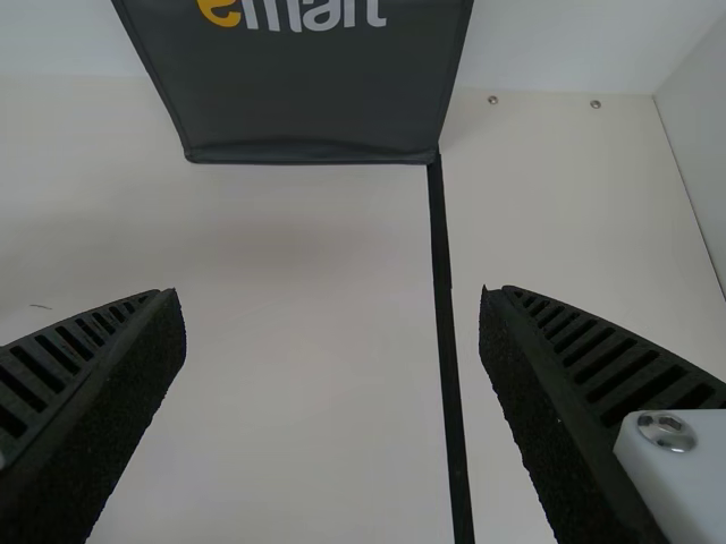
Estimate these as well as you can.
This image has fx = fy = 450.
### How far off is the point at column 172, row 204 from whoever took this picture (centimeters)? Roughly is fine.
Estimated at 50 cm.

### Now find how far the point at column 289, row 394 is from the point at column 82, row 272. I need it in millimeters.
Looks like 256 mm.

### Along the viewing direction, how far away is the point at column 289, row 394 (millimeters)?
417 mm or so.

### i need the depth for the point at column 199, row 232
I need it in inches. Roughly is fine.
Roughly 19 in.

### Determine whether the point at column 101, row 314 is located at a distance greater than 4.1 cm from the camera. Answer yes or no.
yes

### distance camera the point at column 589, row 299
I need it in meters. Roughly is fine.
0.47 m from the camera.

